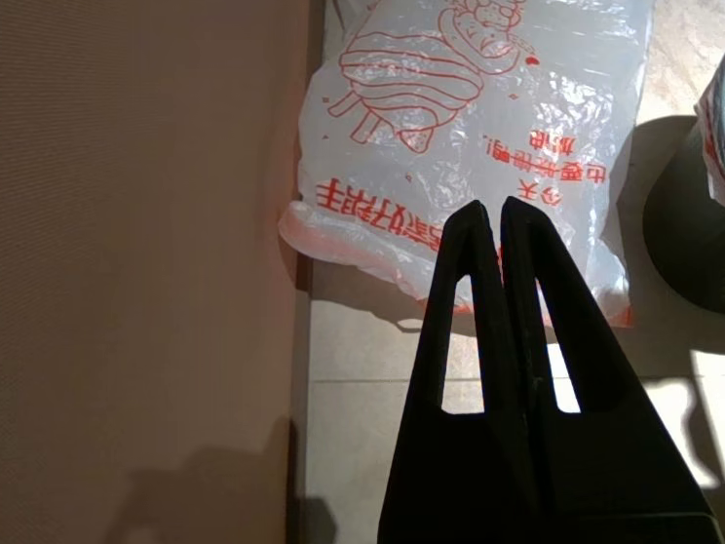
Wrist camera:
Ranking the bin @ (697, 246) and point (111, 58) by depth, the farther comes out as the bin @ (697, 246).
A straight line from the bin @ (697, 246) to point (301, 505) would be 50 centimetres long.
Between point (177, 269) and point (680, 164), the more distant from the lens is point (680, 164).
Of point (373, 213) and point (301, 505), the more distant from the viewpoint is point (301, 505).
Out of point (272, 507) and point (318, 433), the one further from the camera is point (318, 433).
